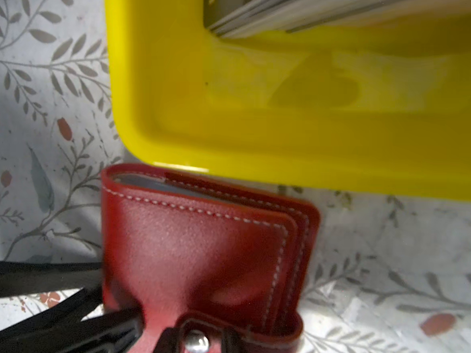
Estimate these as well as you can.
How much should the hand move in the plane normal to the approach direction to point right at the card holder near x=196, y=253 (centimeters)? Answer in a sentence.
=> It needs 0.3 cm left and 3.1 cm up.
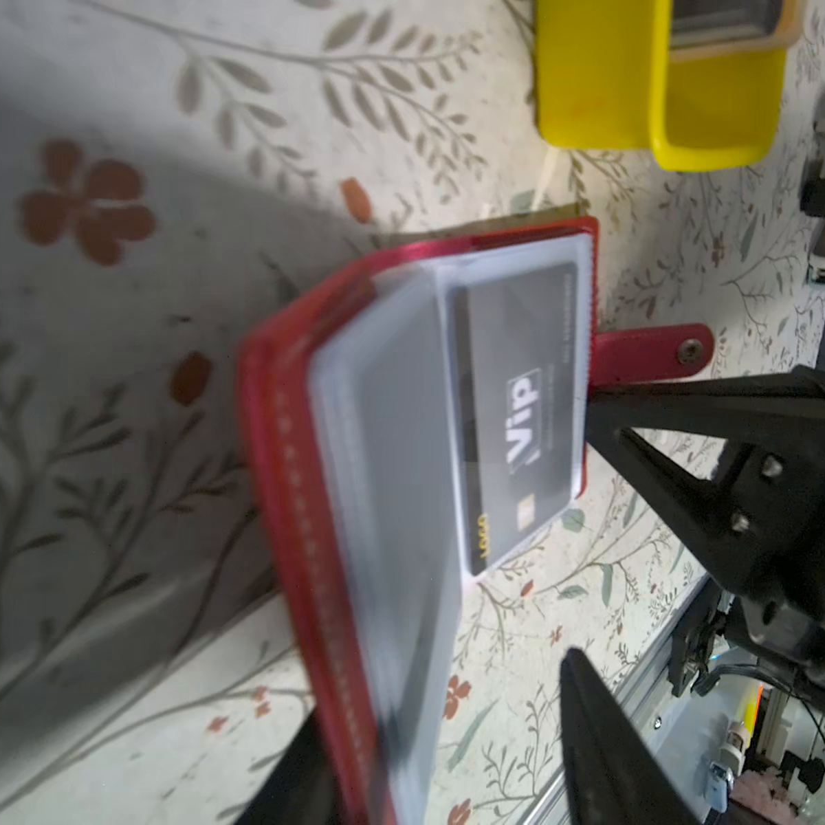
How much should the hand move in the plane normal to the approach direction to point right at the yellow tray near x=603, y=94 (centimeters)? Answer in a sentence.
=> It needs 3.5 cm right and 10.2 cm up.
